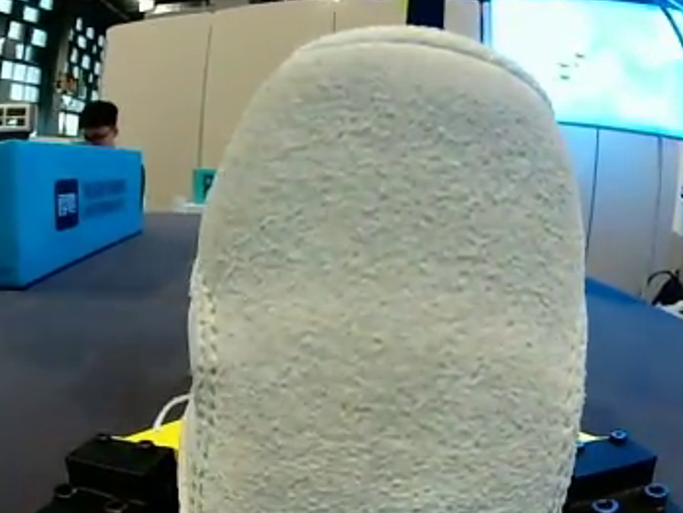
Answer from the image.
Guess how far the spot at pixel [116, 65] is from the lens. I'd say 224.9 centimetres.
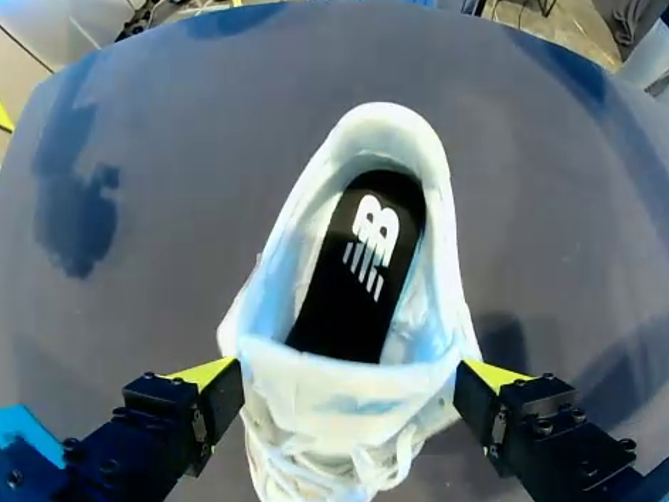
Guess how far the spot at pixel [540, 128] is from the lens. I'd say 22.5 centimetres.
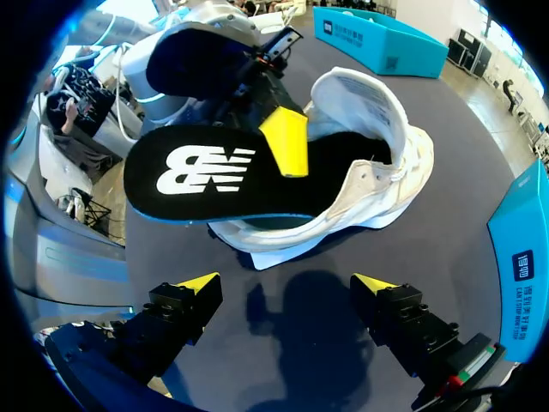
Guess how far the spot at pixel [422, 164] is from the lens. I'd say 15.1 centimetres.
